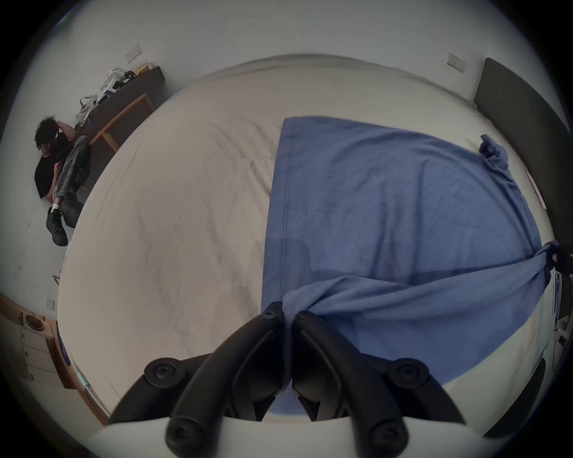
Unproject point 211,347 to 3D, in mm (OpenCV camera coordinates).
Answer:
(-68, 107, 119)

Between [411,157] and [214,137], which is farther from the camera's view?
[214,137]

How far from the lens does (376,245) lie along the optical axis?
147 mm

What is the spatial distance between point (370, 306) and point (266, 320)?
0.265 ft

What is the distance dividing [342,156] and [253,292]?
195 millimetres

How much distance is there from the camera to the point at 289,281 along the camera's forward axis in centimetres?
13.9

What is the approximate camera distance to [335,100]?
292mm

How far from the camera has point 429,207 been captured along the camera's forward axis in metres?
0.158

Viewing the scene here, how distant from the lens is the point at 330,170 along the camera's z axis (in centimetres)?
19.3

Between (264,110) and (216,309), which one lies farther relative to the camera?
(264,110)

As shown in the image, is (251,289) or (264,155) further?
(264,155)

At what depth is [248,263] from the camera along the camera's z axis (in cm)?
15.2

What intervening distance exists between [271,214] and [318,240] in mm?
55

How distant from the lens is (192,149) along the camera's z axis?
0.254 metres

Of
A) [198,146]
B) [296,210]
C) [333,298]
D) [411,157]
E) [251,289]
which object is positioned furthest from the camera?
[198,146]

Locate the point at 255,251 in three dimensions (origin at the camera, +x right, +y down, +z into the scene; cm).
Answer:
(-3.0, 2.1, 15.7)

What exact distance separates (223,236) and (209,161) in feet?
0.448

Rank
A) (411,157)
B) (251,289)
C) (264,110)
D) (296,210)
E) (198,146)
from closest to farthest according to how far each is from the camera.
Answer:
(251,289) < (296,210) < (411,157) < (198,146) < (264,110)

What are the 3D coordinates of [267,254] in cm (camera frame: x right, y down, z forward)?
(-1.8, 2.3, 15.4)

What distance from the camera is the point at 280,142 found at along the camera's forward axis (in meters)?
0.228

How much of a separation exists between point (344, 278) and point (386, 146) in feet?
0.716

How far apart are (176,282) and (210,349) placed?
78mm

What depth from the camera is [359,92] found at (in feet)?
1.035
